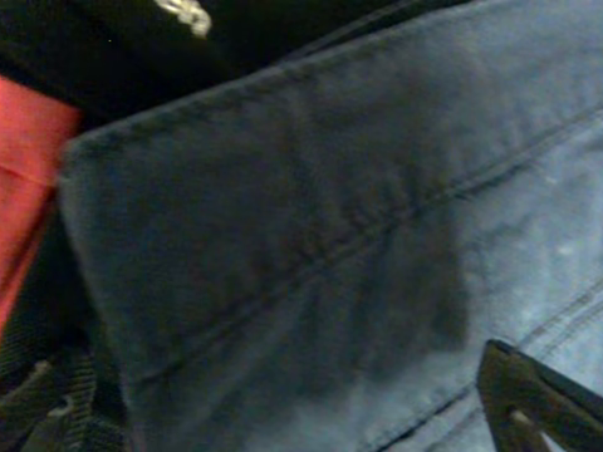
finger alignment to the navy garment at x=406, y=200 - 31 millimeters right / 34 millimeters up.
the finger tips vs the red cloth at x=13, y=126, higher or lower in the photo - Lower.
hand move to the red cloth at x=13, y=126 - 54 millimeters left / 55 millimeters up / 10 millimeters forward.
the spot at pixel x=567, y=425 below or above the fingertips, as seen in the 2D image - Below.
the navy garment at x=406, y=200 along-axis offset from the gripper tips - 25 millimeters.
